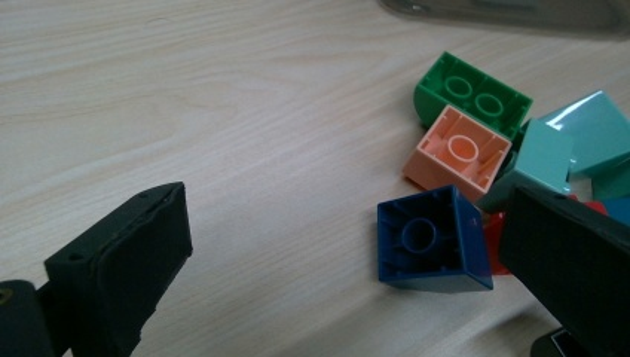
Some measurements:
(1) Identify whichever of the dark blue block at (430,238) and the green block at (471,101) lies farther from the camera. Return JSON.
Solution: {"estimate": "green block"}
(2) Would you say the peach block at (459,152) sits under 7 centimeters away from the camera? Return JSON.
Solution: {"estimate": false}
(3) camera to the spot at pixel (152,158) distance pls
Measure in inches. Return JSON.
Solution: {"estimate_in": 5.6}
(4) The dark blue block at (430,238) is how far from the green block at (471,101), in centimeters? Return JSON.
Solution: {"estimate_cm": 8.1}
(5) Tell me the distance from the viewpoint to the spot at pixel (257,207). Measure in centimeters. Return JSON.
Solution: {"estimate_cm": 13.7}
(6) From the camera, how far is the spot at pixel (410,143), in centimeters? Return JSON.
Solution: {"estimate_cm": 16.2}
